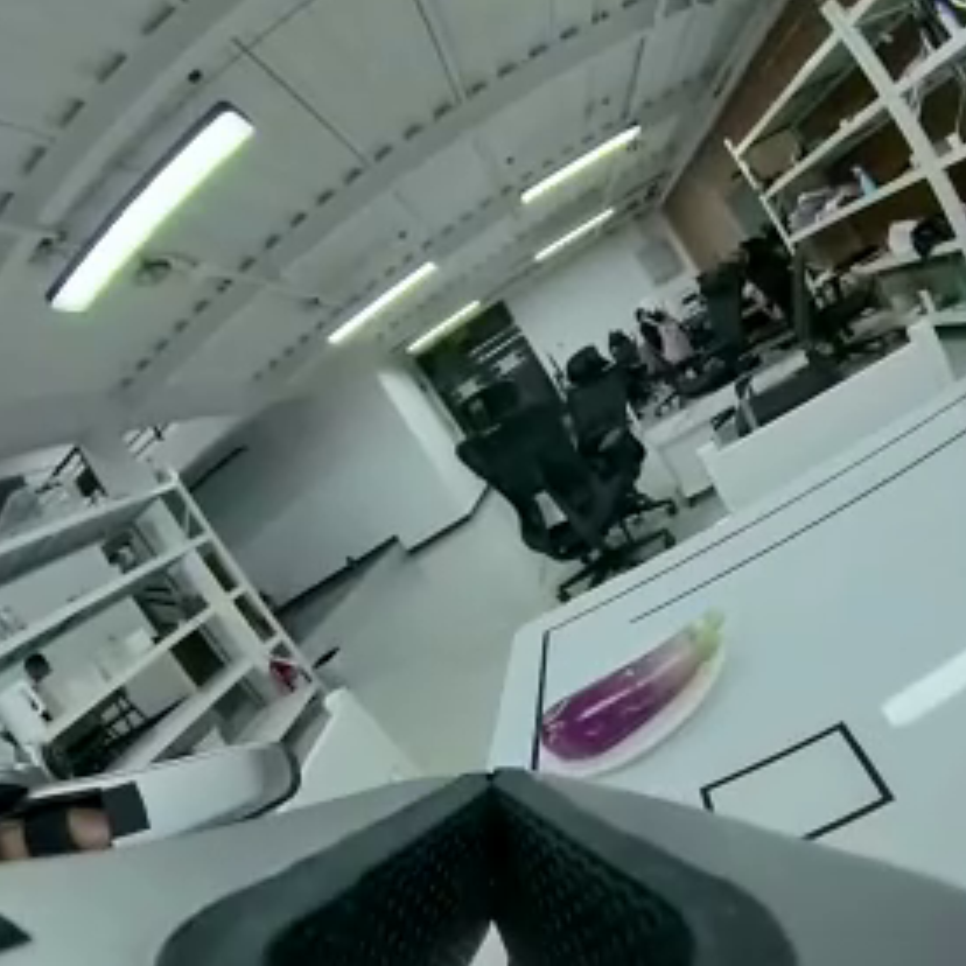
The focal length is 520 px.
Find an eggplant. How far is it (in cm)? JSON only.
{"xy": [600, 719], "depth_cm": 37.7}
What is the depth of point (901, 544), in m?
0.379
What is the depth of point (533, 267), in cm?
527.4
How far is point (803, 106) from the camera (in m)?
2.947
